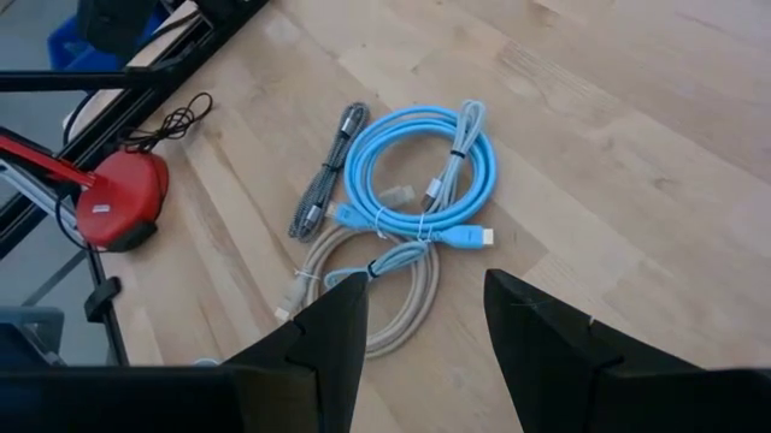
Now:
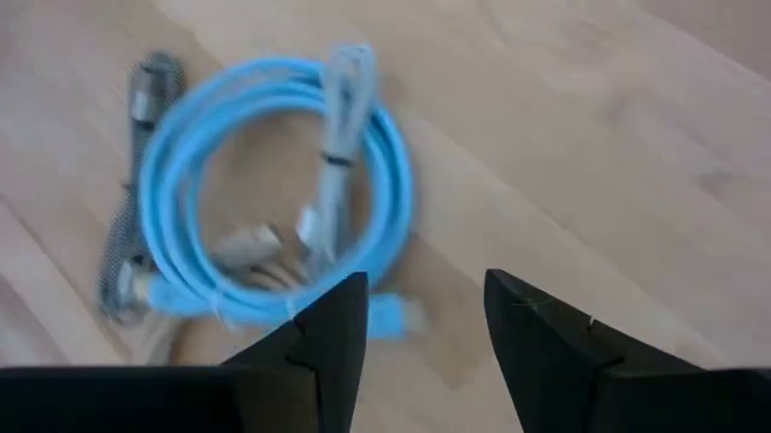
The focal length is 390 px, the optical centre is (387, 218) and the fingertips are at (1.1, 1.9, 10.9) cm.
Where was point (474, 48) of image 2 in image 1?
[536, 114]
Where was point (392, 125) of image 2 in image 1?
[489, 144]
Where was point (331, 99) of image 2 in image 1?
[460, 124]
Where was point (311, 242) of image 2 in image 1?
[435, 195]
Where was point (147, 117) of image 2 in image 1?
[348, 131]
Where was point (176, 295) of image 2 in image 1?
[354, 213]
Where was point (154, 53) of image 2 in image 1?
[355, 103]
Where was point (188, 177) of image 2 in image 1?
[370, 159]
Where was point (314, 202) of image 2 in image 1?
[440, 176]
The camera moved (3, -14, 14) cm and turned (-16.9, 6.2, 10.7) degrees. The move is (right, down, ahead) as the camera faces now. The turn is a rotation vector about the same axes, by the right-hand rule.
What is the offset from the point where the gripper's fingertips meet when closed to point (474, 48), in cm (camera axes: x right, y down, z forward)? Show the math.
Match in image 1: (536, 114)
Lens distortion: small
Without the rotation = (536, 114) rotated by (16.9, -6.2, -10.7) degrees = (472, -44)
Parallax in y = -44 - 48 = -92 px
Pixels from centre = -44 - 218 = -262 px
Depth = (focal length * move down - pixels from centre * move ahead) / parallax = (390 * (-14) - (-262) * 14) / (-92) = (-5460 - (-3668)) / (-92) = -1792 / (-92) = 19.5 cm
Right of the camera = (x - centre x) * depth / focal length = (474 - 387) * 19.5 / 390 = 4.3 cm
Down from the camera = (y - centre y) * depth / focal length = (48 - 218) * 19.5 / 390 = -8.5 cm
From the fingertips = (right, down, depth) - fingertips = (4.3, -8.5, 19.5) - (1.1, 1.9, 10.9) = (3.2, -10.4, 8.6) cm
Between the fingers? no
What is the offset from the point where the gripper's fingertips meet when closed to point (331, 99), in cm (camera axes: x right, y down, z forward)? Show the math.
Match in image 1: (460, 124)
Lens distortion: small
Without the rotation = (460, 124) rotated by (16.9, -6.2, -10.7) degrees = (391, -18)
Parallax in y = -18 - 99 = -117 px
Pixels from centre = -18 - 218 = -236 px
Depth = (focal length * move down - pixels from centre * move ahead) / parallax = (390 * (-14) - (-236) * 14) / (-117) = (-5460 - (-3304)) / (-117) = -2156 / (-117) = 18.4 cm
Right of the camera = (x - centre x) * depth / focal length = (331 - 387) * 18.4 / 390 = -2.6 cm
Down from the camera = (y - centre y) * depth / focal length = (99 - 218) * 18.4 / 390 = -5.6 cm
From the fingertips = (right, down, depth) - fingertips = (-2.6, -5.6, 18.4) - (1.1, 1.9, 10.9) = (-3.7, -7.5, 7.5) cm
Between the fingers? no
